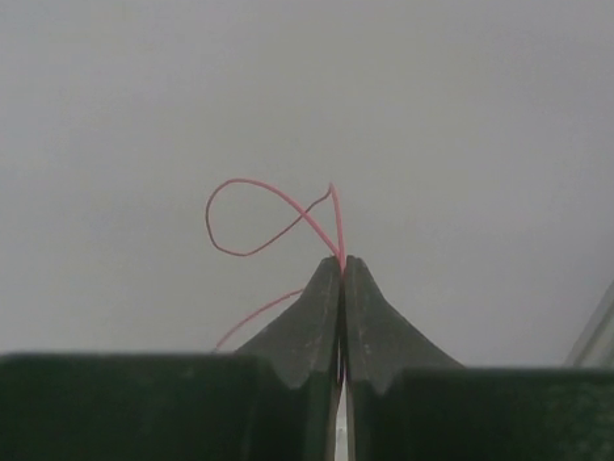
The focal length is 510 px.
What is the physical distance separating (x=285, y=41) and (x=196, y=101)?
7.5 centimetres

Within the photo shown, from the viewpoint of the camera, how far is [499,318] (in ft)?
1.542

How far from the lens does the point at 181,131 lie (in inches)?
14.49

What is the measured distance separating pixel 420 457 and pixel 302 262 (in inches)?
15.67

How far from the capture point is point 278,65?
1.126ft

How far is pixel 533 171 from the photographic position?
1.283 feet

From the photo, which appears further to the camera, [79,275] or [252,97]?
[79,275]

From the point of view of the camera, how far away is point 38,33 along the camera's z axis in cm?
33.2

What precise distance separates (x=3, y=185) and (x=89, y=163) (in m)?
0.066

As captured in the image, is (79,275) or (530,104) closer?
(530,104)

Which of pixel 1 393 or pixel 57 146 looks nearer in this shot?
pixel 1 393

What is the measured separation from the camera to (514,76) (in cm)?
34.9

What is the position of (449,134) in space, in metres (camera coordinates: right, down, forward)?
(0.106, -0.071, 0.372)

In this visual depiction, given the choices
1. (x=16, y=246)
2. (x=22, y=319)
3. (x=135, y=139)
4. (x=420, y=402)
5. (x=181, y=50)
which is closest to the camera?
(x=420, y=402)

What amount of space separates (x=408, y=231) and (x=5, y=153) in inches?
11.95

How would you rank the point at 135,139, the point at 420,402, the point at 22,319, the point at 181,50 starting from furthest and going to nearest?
1. the point at 22,319
2. the point at 135,139
3. the point at 181,50
4. the point at 420,402

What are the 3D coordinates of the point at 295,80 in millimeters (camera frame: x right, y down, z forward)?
(-7, -103, 349)

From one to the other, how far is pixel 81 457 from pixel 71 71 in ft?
1.192

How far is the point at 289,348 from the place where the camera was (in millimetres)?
84

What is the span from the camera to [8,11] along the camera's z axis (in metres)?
0.325

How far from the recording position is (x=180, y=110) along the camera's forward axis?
0.360 m

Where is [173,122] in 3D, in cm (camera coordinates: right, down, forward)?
(-9.3, -7.6, 36.4)

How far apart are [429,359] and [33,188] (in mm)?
380
